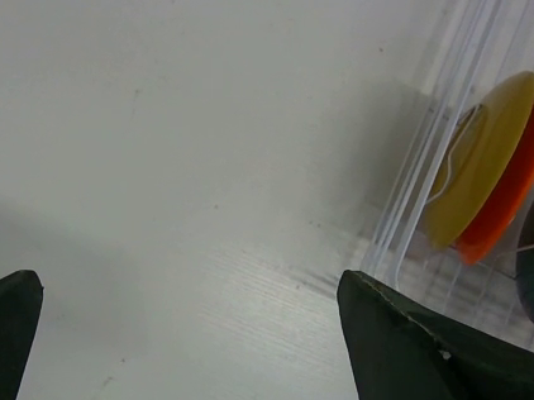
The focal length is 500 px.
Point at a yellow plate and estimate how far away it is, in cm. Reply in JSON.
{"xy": [482, 150], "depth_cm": 33.1}
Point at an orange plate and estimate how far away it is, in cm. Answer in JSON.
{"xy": [510, 191], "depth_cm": 32.3}
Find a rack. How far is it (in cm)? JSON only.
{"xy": [533, 12], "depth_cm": 49.1}
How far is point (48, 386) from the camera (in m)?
0.40
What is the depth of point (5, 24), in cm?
42.8
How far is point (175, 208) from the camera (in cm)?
43.0
